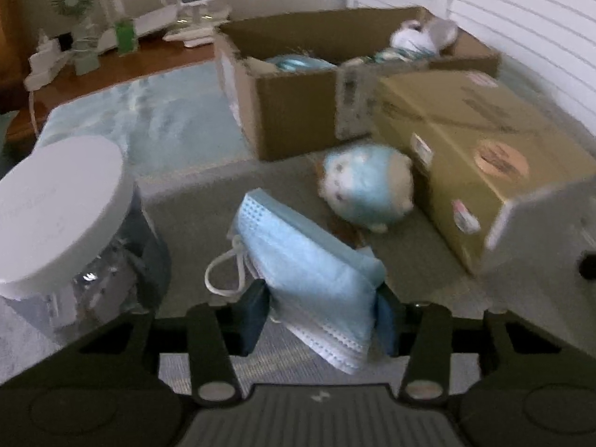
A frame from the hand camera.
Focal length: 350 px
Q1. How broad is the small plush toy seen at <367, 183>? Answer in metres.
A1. 0.051 metres.

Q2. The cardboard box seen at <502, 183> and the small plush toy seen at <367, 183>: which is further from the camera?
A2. The small plush toy.

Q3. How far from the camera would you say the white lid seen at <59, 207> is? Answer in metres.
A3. 0.121 metres.

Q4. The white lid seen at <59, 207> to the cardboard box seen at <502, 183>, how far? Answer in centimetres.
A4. 19.4 centimetres.

